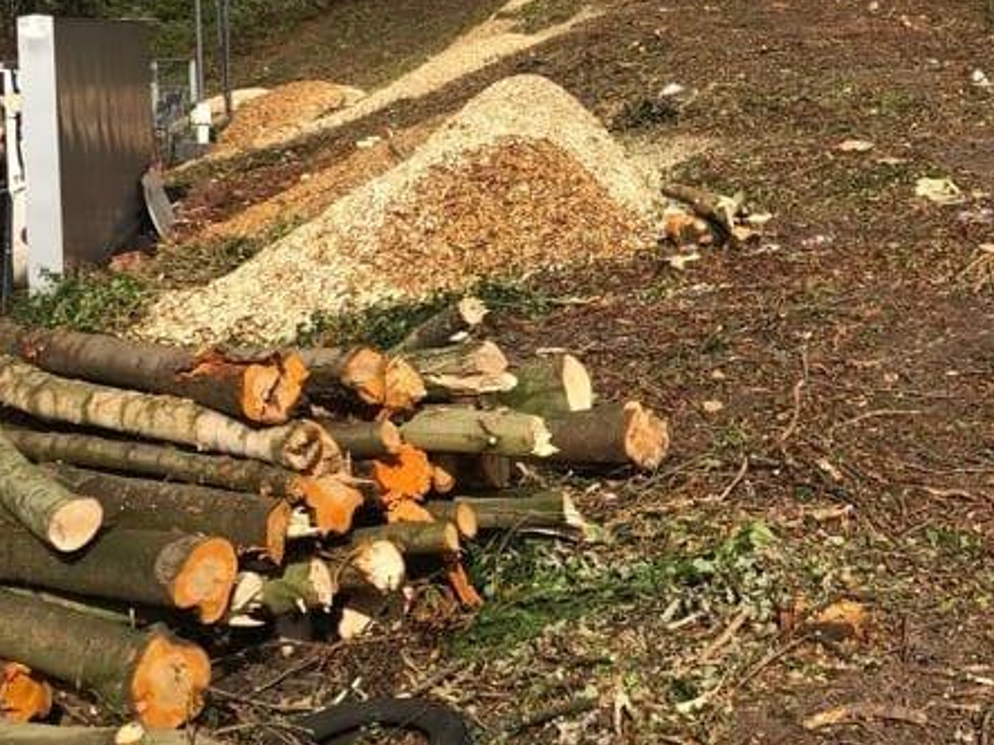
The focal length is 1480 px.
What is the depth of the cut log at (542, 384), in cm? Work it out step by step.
Edges: (501, 400), (596, 400)
Actual size ≈ 37.2 cm
Size in the image = 596 - 501 = 95 px
Distance = focal length · actual size / size in the image = 1480 · 37.2 / 95 = 579.5 cm
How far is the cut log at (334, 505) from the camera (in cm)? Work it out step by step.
Edges: (296, 494), (363, 494)
Actual size ≈ 21.4 cm
Size in the image = 363 - 296 = 67 px
Distance = focal length · actual size / size in the image = 1480 · 21.4 / 67 = 472.7 cm
